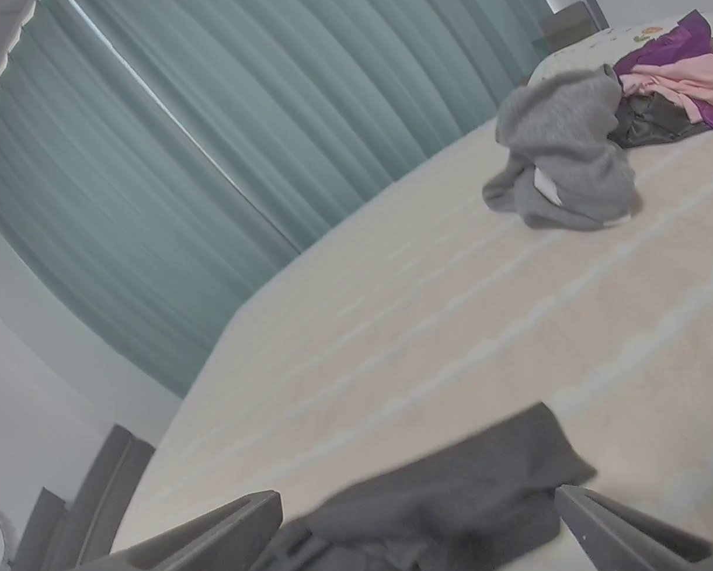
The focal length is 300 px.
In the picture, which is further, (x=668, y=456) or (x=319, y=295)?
(x=319, y=295)

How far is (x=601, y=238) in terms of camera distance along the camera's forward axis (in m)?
0.206

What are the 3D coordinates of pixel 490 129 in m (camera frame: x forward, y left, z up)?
(0.838, -0.385, 0.493)

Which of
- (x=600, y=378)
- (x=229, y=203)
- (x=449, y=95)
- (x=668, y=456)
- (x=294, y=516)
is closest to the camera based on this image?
(x=668, y=456)

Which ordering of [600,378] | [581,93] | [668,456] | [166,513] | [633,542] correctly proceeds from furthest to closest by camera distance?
[166,513] > [581,93] > [600,378] > [668,456] > [633,542]

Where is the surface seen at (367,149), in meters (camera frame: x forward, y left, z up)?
(1.386, -0.034, 0.632)

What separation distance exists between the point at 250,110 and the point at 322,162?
41.8 cm

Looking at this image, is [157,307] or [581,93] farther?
[157,307]

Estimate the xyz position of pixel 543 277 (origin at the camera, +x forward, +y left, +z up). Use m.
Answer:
(0.221, -0.152, 0.011)

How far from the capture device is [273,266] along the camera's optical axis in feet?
5.555

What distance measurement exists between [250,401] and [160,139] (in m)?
1.552

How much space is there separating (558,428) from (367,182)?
145.4 centimetres

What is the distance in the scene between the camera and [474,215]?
405mm

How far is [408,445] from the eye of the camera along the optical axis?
18.7 centimetres

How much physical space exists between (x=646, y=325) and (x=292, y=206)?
1.545 m

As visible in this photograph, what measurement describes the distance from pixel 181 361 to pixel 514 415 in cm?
241.3

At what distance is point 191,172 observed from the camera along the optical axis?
57.74 inches

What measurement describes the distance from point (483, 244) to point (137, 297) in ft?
7.168

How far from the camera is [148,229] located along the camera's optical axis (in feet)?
5.291

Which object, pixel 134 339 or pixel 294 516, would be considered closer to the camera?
pixel 294 516

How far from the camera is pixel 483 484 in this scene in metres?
0.122

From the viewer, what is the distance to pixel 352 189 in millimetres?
1476

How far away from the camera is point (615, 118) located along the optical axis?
9.88 inches
